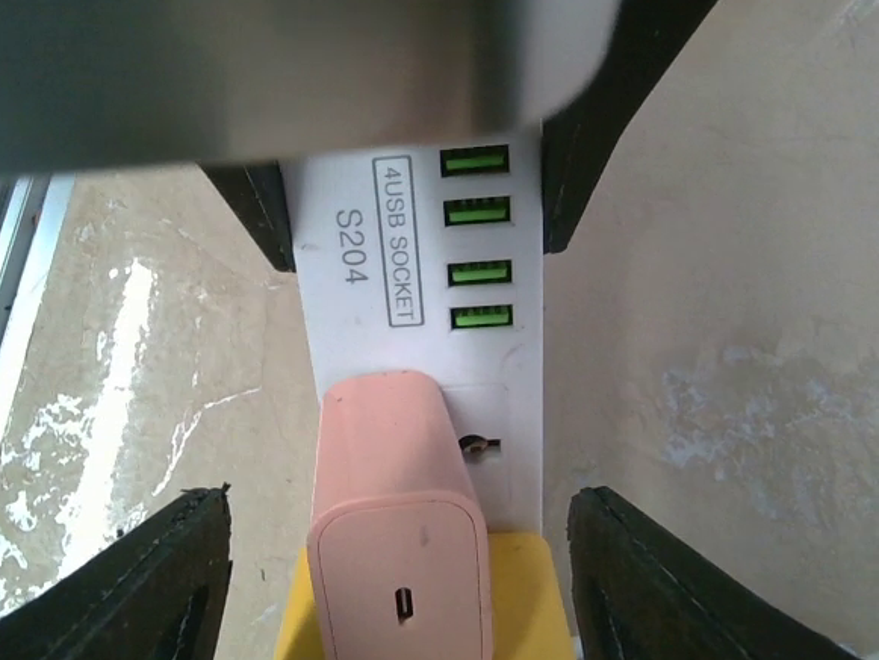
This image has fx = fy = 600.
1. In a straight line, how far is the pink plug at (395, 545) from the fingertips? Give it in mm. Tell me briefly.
The pink plug at (395, 545) is 7 mm away.
